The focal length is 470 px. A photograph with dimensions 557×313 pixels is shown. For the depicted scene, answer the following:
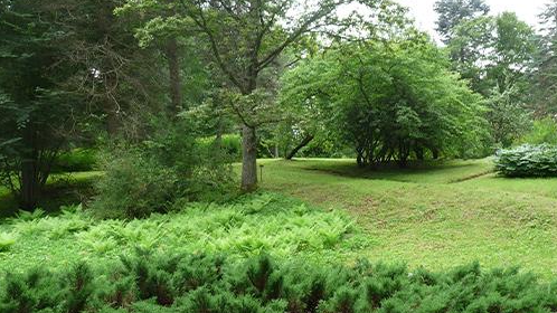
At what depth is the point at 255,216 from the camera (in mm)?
10255

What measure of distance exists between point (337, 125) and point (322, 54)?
362 cm

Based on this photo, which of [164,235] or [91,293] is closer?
[91,293]

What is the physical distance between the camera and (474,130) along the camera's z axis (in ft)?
56.2

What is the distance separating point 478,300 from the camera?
3.48 metres

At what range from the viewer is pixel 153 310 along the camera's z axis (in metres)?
2.95

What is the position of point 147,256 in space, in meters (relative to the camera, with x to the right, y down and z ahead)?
(-1.27, 0.97, 4.50)

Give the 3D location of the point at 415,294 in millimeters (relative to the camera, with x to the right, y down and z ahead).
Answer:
(1097, 1107, 3718)

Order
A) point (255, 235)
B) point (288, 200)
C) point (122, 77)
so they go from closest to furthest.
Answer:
point (255, 235)
point (288, 200)
point (122, 77)

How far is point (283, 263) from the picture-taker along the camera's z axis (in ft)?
14.6

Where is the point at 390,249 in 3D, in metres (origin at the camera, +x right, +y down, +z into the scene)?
(1.84, 1.53, 7.63)

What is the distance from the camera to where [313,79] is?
16.1 metres

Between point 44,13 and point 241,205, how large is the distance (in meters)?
9.35

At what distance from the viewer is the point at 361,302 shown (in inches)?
139

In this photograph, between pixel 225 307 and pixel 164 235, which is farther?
pixel 164 235

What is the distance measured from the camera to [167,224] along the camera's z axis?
9613mm

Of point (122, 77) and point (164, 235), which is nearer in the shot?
point (164, 235)

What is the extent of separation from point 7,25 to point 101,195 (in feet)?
25.1

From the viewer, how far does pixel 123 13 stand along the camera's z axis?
46.3ft

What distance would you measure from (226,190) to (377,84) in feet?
21.3

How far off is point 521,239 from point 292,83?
1033 cm

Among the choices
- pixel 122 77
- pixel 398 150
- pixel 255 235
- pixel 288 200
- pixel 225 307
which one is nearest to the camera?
pixel 225 307

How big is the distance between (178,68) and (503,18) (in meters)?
25.2
